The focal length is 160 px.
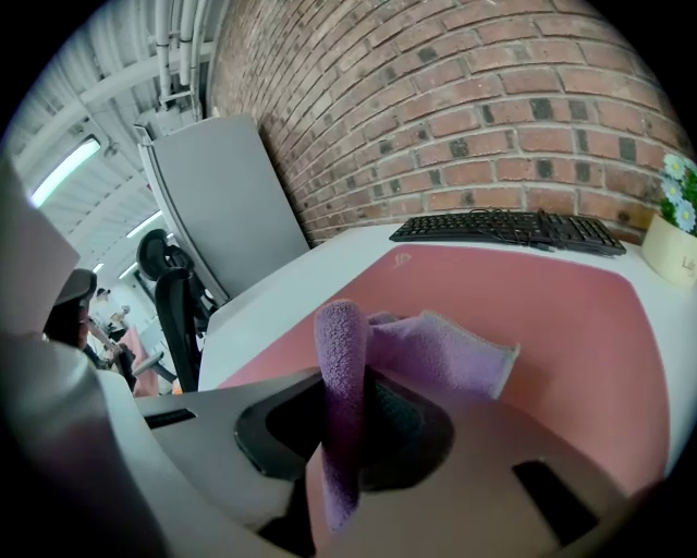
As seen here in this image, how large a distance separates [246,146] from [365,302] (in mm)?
912

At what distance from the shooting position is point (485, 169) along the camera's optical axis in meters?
0.247

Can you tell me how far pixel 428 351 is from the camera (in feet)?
0.395

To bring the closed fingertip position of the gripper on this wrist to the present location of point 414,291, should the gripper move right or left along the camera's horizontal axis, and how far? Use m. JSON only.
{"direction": "right", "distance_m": 0.089}

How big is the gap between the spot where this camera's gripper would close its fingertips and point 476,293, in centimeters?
16.1

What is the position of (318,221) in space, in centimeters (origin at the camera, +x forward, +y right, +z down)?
(81.3, -15.8, -32.8)

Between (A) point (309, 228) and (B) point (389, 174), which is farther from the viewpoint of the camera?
(A) point (309, 228)

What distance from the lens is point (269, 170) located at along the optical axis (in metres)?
0.667

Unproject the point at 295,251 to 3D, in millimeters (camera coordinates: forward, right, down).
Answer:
(848, -286, -182)

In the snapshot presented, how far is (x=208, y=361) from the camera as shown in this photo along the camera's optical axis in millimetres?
222

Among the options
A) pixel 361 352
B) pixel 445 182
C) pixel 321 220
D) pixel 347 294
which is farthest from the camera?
pixel 321 220

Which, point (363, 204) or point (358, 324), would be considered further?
point (363, 204)

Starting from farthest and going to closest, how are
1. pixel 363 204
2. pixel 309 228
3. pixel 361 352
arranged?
1. pixel 309 228
2. pixel 363 204
3. pixel 361 352

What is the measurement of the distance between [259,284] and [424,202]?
53.3 centimetres

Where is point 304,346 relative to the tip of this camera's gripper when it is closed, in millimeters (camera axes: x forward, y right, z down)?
(80, -46, 19)

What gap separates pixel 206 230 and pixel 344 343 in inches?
31.62

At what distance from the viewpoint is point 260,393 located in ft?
0.201

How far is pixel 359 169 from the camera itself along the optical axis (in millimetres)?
469

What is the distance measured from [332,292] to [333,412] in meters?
0.199

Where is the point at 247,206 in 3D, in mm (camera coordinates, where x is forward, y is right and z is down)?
(646, -465, -362)

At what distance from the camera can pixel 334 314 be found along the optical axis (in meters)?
0.097

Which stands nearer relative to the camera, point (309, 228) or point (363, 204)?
point (363, 204)

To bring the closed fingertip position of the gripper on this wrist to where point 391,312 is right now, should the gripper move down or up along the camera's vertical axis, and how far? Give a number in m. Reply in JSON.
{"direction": "up", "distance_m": 0.022}

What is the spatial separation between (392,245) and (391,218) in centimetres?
20.8

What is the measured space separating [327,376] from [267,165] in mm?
940

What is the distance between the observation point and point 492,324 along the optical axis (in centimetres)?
11.9

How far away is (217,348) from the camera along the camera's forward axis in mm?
248
